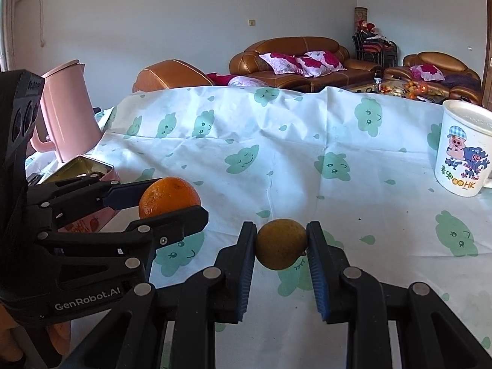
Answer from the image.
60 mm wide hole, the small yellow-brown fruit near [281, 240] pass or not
yes
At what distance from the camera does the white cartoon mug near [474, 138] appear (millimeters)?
I'd say 177 mm.
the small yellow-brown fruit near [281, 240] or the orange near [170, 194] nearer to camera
The small yellow-brown fruit.
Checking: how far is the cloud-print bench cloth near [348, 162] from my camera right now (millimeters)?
About 290 mm from the camera.
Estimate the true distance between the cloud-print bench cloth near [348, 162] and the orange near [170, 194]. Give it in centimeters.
It's about 22.2 cm.
